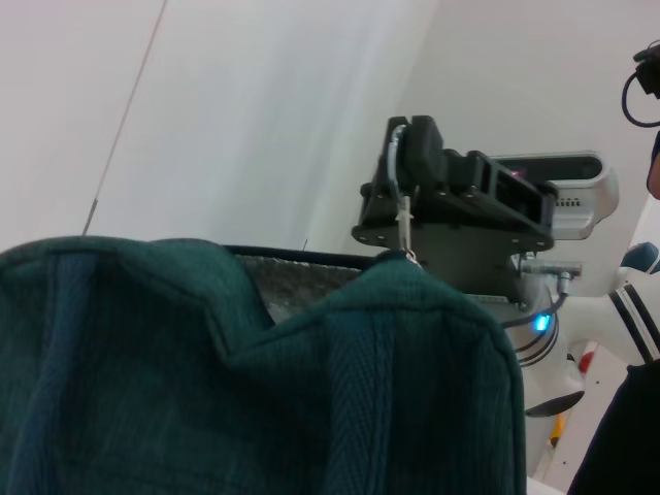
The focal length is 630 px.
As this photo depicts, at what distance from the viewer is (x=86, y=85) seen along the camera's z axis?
0.50 meters

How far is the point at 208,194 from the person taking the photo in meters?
0.75

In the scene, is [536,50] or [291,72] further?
[536,50]

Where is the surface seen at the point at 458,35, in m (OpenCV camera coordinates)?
(0.281, -0.446, 1.315)

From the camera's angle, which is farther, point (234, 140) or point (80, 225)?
point (234, 140)

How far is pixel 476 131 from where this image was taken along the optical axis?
4.310 feet

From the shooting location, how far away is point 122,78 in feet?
1.76

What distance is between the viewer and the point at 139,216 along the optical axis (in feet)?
2.10

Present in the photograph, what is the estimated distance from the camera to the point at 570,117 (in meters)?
1.30

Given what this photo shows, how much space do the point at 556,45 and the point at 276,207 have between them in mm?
741

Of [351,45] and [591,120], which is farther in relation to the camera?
[591,120]

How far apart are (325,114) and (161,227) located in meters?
0.38

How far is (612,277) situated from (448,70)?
545mm

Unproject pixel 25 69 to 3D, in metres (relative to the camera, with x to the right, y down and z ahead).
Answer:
(-0.208, -0.126, 0.442)

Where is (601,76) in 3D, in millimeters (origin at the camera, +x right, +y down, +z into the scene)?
(567, -353, 1291)

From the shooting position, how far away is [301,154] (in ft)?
3.11

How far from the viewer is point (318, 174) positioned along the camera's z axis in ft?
3.42

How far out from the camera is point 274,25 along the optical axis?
28.68 inches

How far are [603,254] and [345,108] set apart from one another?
0.65m

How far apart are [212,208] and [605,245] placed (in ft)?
2.93

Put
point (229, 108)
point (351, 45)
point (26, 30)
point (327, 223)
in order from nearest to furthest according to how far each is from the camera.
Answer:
point (26, 30) → point (229, 108) → point (351, 45) → point (327, 223)

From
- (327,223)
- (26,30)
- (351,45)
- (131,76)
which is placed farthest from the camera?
(327,223)

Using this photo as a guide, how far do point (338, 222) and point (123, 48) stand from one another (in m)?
0.77
